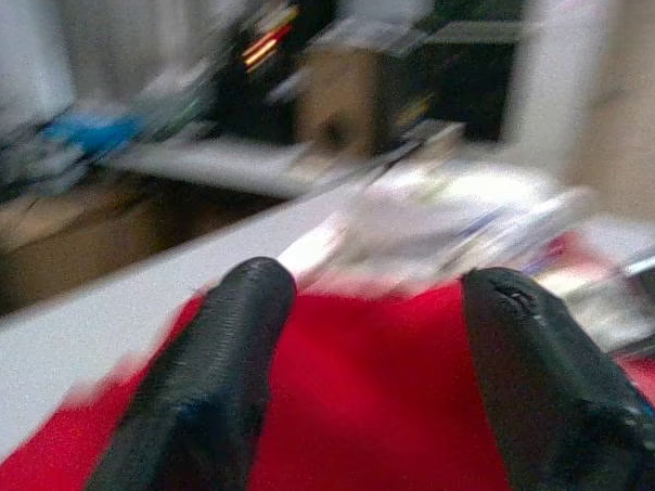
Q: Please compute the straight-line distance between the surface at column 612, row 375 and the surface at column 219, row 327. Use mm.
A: Somewhere around 59 mm.
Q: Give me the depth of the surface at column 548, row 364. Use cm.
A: It's 6.5 cm away.
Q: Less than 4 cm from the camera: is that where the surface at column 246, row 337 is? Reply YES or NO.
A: NO.
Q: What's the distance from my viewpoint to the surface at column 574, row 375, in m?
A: 0.062 m, roughly.
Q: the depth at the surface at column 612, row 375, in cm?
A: Depth: 6.2 cm.
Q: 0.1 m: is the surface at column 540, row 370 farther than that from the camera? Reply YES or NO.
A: NO.
